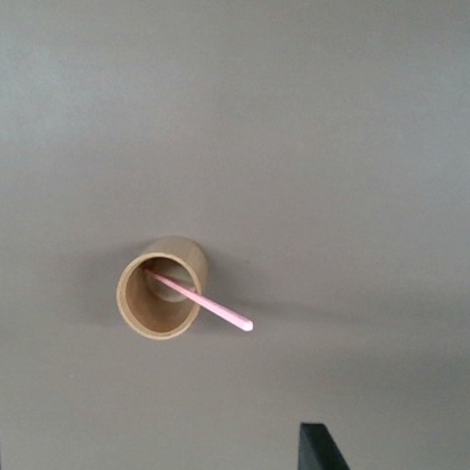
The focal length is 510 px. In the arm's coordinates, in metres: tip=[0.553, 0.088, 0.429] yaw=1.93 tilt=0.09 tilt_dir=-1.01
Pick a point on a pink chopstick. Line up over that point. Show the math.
Pink chopstick: pixel (217, 310)
Going straight down, the gripper lands at: (207, 250)
Offset right in the picture ≈ 0.015 m
Offset up in the picture ≈ -0.029 m
Picture right, in the arm's axes = (cos(yaw), sin(yaw)) = (cos(1.93), sin(1.93)) = (-0.352, 0.936)
Picture up, in the arm's axes = (-sin(yaw), cos(yaw)) = (-0.936, -0.352)
Move = offset right * picture right + offset up * picture up = 0.015 * (-0.352, 0.936) + (-0.029) * (-0.936, -0.352) = (0.022, 0.024) m
Target = tip + move = (0.553, 0.088) + (0.022, 0.024) = (0.575, 0.112) m
Length of the move = sqrt(0.022^2 + 0.024^2) = 0.033 m
Lined up to begin with (within 0.02 m)? 0.033 >= 0.02, so no
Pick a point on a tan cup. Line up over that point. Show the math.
Tan cup: pixel (153, 310)
Going straight down, the gripper lands at: (207, 250)
Offset right in the picture ≈ -0.054 m
Offset up in the picture ≈ -0.053 m
Picture right, in the arm's axes = (cos(yaw), sin(yaw)) = (cos(1.93), sin(1.93)) = (-0.352, 0.936)
Picture up, in the arm's axes = (-sin(yaw), cos(yaw)) = (-0.936, -0.352)
Move = offset right * picture right + offset up * picture up = -0.054 * (-0.352, 0.936) + (-0.053) * (-0.936, -0.352) = (0.069, -0.032) m
Target = tip + move = (0.553, 0.088) + (0.069, -0.032) = (0.622, 0.056) m
Length of the move = sqrt(0.069^2 + (-0.032)^2) = 0.076 m
Lined up to begin with (within 0.02 m)? 0.076 >= 0.02, so no
